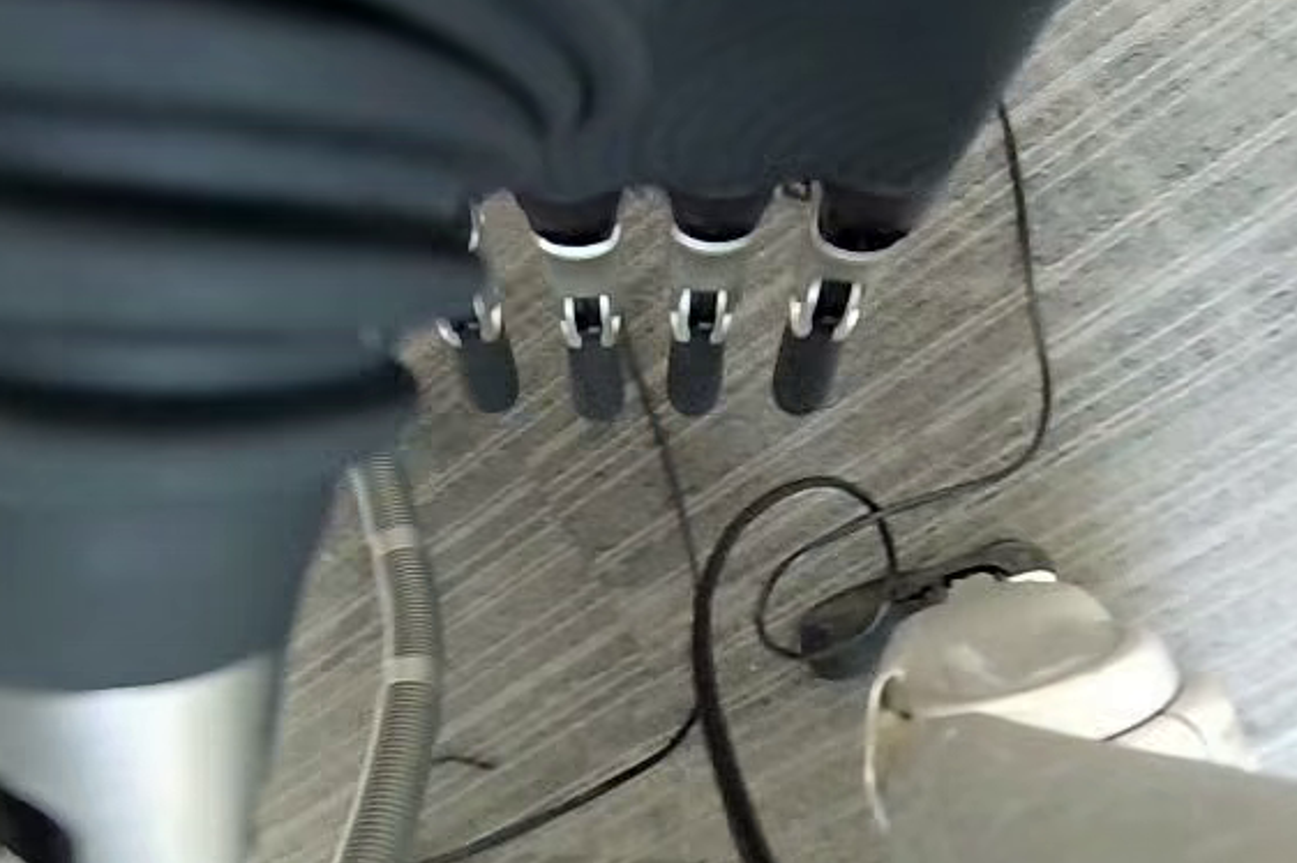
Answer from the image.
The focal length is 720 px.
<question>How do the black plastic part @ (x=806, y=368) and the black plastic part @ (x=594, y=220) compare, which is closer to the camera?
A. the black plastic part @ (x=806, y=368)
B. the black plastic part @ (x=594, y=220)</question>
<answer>B</answer>
